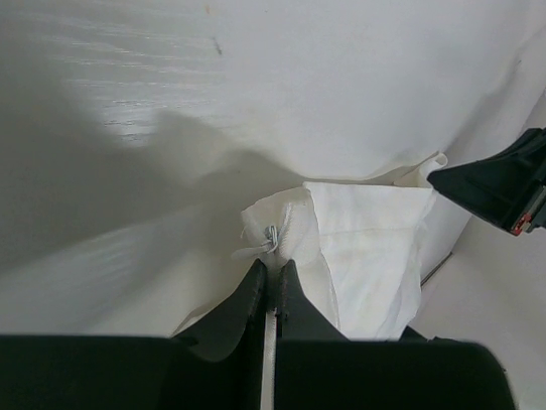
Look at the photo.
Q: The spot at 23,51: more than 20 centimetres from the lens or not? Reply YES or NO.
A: NO
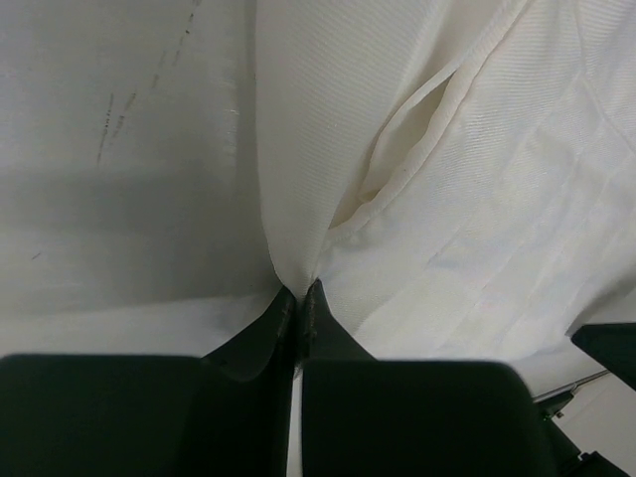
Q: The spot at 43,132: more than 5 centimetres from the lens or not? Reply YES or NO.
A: YES
